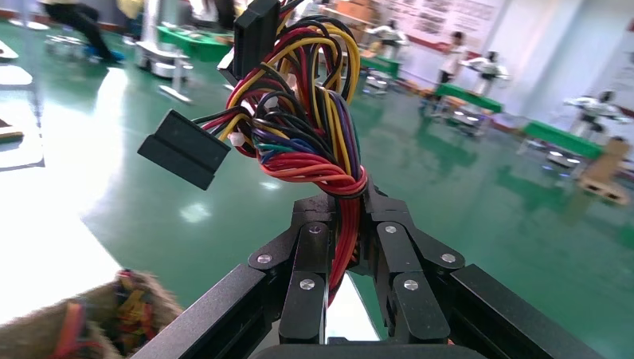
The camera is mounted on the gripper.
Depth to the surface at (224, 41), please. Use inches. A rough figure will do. 136 in
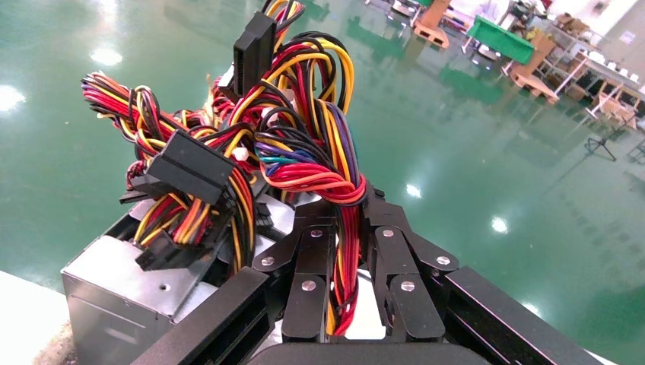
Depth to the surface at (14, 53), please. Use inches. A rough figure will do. 62 in
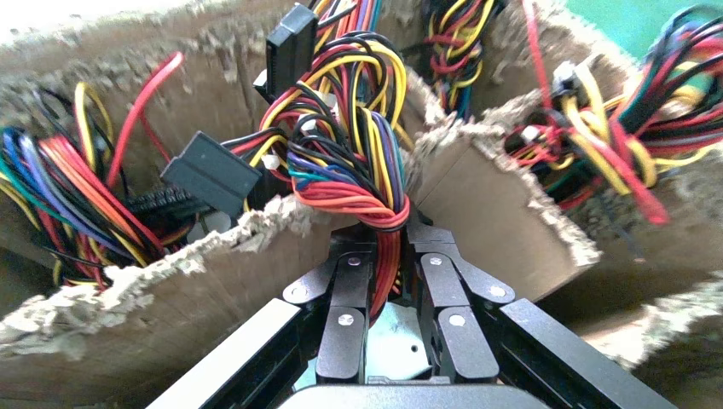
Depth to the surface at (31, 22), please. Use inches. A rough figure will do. 5 in
